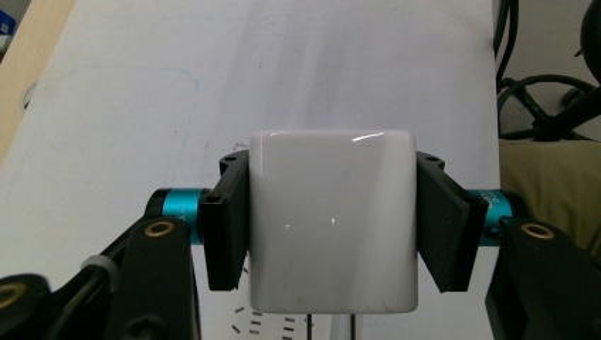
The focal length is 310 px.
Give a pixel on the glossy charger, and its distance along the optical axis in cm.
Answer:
(332, 220), 7.4 cm

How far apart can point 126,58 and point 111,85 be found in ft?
0.122

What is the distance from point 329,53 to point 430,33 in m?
0.106

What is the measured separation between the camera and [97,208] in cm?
30.3

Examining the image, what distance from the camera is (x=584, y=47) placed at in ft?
1.786

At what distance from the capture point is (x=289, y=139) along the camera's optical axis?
0.246 ft

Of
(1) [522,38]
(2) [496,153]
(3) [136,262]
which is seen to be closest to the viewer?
(3) [136,262]

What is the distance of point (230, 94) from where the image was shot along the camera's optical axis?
1.063ft

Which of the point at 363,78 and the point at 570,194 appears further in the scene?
the point at 570,194

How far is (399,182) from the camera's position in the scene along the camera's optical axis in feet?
0.244

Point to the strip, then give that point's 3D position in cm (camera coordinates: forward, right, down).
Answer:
(255,323), at (22.9, -3.3, 11.5)

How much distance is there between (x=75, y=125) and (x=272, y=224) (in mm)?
358

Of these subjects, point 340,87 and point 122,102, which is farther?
point 122,102

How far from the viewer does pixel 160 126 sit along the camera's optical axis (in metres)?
0.322

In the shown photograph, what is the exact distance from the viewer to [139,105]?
0.333 metres

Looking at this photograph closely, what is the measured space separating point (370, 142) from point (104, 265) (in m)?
0.066

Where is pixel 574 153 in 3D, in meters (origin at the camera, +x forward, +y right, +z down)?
(0.384, 0.345, -0.021)

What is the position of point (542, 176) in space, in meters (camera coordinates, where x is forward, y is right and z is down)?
(0.379, 0.300, 0.008)

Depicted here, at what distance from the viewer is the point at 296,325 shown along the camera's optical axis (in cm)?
22.6
